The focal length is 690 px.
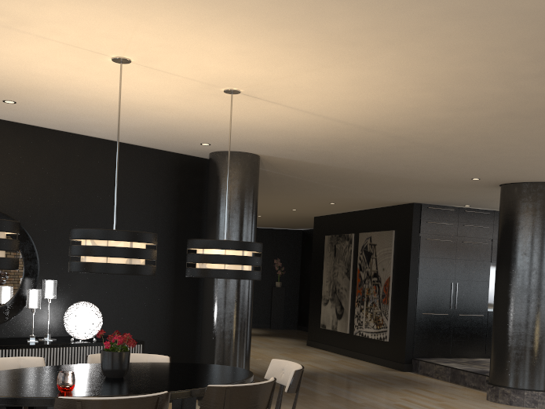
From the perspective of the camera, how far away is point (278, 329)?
1845 cm

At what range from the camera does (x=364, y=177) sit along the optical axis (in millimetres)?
8802

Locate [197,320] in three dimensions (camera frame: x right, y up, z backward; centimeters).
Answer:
(-85, -131, -772)

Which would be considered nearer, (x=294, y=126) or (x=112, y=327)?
(x=294, y=126)

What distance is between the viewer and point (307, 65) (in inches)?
172

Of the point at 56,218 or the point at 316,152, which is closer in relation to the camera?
the point at 56,218

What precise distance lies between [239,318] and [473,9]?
457 cm

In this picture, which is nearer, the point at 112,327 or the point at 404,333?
the point at 112,327

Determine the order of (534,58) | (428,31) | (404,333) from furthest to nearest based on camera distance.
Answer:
(404,333), (534,58), (428,31)

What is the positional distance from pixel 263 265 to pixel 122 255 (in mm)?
14887

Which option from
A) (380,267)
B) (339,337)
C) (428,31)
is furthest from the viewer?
(339,337)

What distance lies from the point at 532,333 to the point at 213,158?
4385 millimetres

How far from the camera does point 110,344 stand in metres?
4.25

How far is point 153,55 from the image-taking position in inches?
169

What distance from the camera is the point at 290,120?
586 cm

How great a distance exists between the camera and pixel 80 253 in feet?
13.3

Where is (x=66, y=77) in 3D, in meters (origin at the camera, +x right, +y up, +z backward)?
(-1.41, 0.86, -4.85)

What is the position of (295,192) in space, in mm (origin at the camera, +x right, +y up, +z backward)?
(352, 172, -10743)

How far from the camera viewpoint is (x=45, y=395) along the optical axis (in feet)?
11.5

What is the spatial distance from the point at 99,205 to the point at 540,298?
5.29 m

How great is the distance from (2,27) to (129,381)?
212 cm

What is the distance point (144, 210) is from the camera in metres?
7.31

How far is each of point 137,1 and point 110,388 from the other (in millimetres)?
2048
